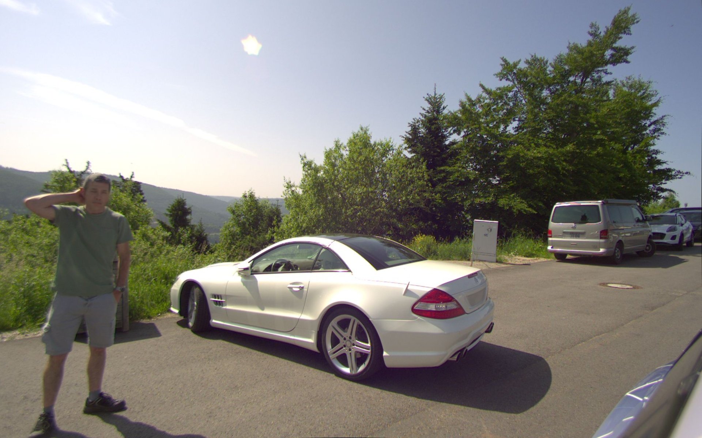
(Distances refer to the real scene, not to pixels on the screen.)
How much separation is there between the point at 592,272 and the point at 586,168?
885cm

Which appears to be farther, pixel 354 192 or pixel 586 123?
pixel 586 123

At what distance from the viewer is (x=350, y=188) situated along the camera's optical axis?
48.6 feet

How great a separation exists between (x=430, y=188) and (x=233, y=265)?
1461 cm

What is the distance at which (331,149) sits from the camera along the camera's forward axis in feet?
62.1

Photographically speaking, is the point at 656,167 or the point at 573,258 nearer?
the point at 573,258

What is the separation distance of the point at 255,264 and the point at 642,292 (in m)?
7.44

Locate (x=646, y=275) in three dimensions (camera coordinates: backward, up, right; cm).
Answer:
(-904, -145, 749)

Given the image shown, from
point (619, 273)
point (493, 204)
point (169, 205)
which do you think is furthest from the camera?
point (169, 205)

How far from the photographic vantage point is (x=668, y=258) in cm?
1198

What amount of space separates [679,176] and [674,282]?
1983 centimetres

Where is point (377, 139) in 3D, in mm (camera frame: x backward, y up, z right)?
(-16889, 3371, 1437)

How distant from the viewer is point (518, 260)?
11949 millimetres

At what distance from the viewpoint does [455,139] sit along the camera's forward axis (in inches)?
798

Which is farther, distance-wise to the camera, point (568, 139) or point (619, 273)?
point (568, 139)

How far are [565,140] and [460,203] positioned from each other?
5.43 metres

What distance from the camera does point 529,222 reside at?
18250 mm

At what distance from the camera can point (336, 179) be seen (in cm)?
1749

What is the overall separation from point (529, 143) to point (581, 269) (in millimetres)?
6883

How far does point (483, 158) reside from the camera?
1694 centimetres

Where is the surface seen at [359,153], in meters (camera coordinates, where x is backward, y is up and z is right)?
(-17.19, 2.78, 0.62)

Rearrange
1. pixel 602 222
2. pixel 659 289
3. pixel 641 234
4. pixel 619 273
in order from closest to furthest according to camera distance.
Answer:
pixel 659 289, pixel 619 273, pixel 602 222, pixel 641 234

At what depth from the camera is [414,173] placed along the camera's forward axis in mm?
16445
